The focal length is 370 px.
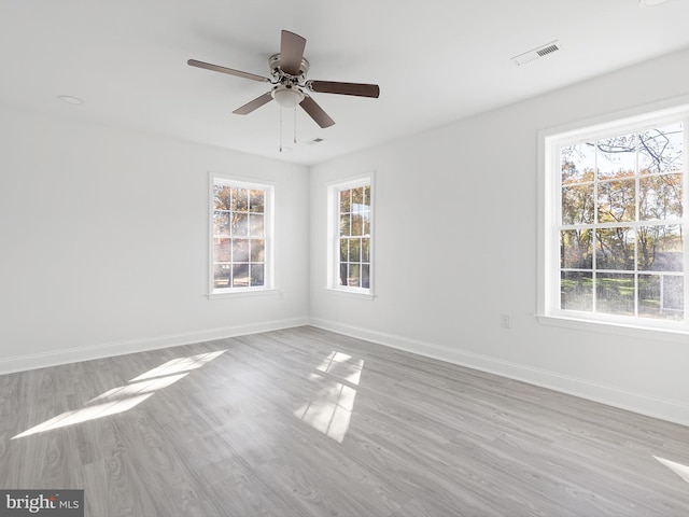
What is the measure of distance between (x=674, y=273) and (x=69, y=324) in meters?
5.99

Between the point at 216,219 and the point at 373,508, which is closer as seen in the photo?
the point at 373,508

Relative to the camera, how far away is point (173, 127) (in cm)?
446

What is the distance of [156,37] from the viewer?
2627 millimetres

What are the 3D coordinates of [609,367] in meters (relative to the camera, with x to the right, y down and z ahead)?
(2.26, 0.93, 3.13)

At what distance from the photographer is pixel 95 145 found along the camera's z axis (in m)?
4.37

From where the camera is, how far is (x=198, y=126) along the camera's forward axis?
4410 millimetres

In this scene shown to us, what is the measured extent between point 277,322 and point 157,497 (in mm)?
4096

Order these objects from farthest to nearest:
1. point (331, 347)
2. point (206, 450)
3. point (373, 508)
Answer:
1. point (331, 347)
2. point (206, 450)
3. point (373, 508)

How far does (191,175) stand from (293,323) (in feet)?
9.28

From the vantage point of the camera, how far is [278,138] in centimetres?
486

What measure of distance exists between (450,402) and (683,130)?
2.89 metres

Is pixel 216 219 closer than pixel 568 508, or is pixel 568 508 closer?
pixel 568 508

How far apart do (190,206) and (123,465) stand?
3610 millimetres

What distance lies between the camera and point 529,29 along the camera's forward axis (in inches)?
99.7

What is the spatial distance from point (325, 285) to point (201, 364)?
249cm

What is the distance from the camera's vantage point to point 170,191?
4.94m

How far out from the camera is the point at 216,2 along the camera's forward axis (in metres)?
2.28

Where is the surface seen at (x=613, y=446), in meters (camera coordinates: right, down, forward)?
(1.78, 1.25, 2.44)

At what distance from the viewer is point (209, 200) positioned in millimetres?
5270

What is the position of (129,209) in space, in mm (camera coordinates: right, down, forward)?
(-2701, -616, 4617)

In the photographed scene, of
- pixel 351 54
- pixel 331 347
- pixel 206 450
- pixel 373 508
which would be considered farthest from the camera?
pixel 331 347

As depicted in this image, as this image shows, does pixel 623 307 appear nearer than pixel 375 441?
No
